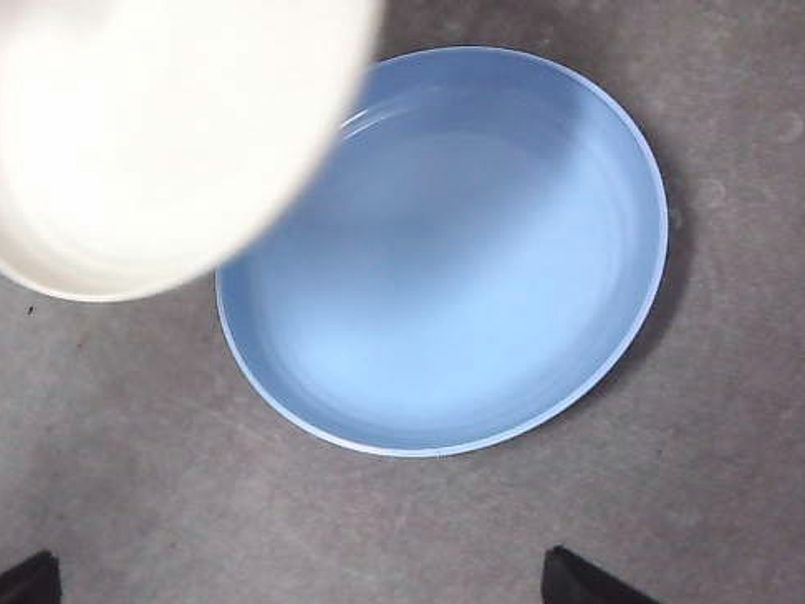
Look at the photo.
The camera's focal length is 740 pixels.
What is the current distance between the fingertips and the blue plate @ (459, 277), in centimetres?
25 centimetres
